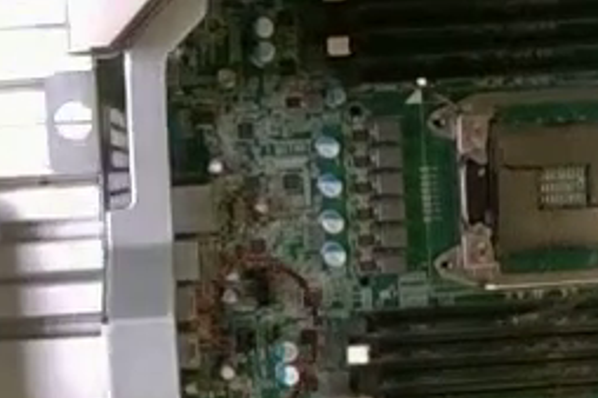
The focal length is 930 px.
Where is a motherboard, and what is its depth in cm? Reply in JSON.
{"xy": [547, 231], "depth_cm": 36.4}
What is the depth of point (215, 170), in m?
0.356
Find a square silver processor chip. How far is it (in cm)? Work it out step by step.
Pixel: (559, 166)
Edges: (549, 89), (558, 282)
Size in the image = √((558 - 549)² + (282 - 89)²) = 193 px
True size ≈ 7.6 cm
Distance from the camera = focal length × true size / size in the image = 930 × 7.6 / 193 = 36.6 cm
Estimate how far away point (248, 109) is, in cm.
36.3
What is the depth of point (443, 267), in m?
0.364
